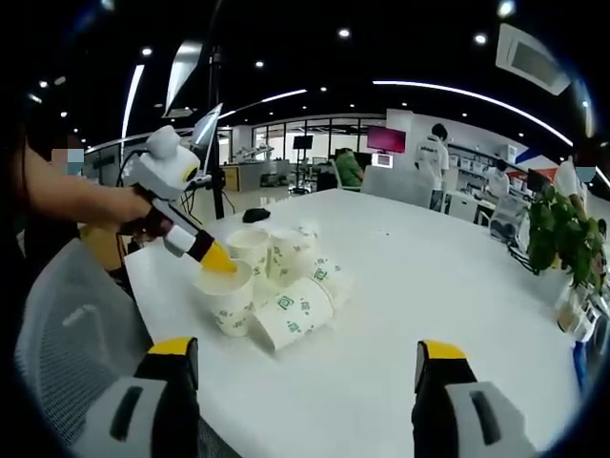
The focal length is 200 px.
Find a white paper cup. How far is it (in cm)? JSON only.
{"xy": [312, 264], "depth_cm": 30.1}
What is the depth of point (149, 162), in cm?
16.1
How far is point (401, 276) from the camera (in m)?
0.379
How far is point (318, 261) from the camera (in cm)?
30.2
